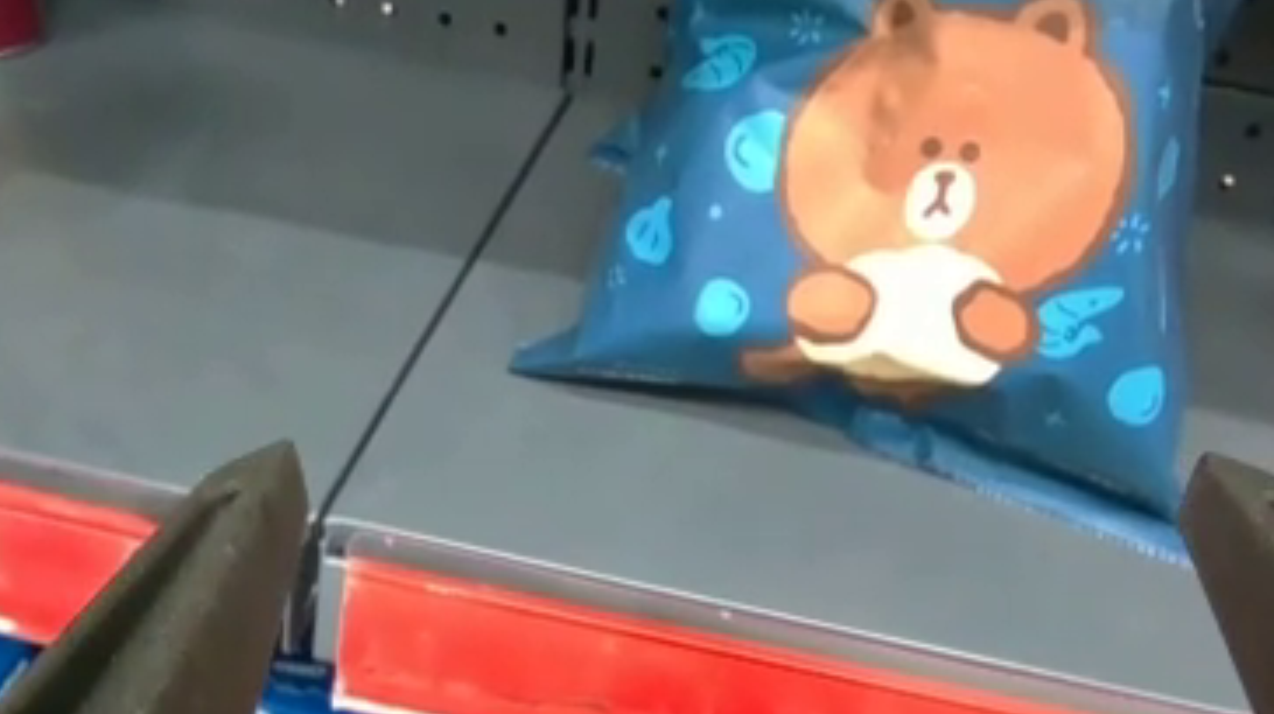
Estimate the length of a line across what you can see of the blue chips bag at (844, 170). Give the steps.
True span ≈ 14.6 cm
Endpoints: (639, 141), (1183, 218)
Apparent span = sqrt((1183 - 639)^2 + (218 - 141)^2) = 549 px
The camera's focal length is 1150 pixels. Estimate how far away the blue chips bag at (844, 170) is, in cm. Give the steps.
Distance = focal length * true span / apparent span = 1150 * 14.6 / 549 = 30.6 cm
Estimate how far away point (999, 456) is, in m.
0.341
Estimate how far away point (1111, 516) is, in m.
0.335
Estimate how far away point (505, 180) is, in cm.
43.9
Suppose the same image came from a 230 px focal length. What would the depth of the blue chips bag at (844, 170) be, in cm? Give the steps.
Distance = focal length * true span / apparent span = 230 * 14.6 / 549 = 6.1 cm
